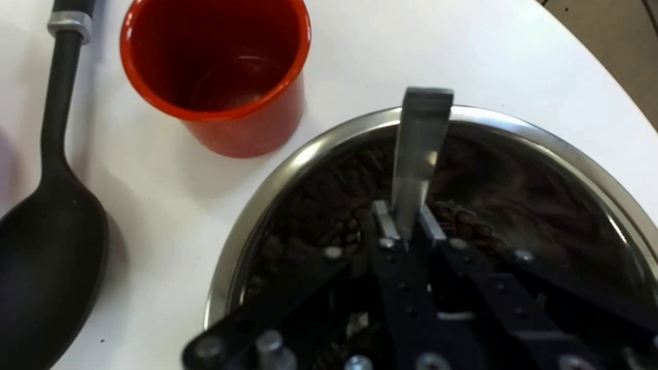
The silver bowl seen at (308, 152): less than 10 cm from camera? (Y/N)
N
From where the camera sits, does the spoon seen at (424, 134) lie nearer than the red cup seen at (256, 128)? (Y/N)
Y
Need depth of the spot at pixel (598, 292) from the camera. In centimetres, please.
The camera is 10.6 cm from the spot at pixel (598, 292).
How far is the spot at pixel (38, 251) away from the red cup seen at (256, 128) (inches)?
It comes to 5.7 in.
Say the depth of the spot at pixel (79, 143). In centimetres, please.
Maybe 25.8 cm.
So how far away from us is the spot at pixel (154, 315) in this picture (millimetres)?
I'd say 230 mm.
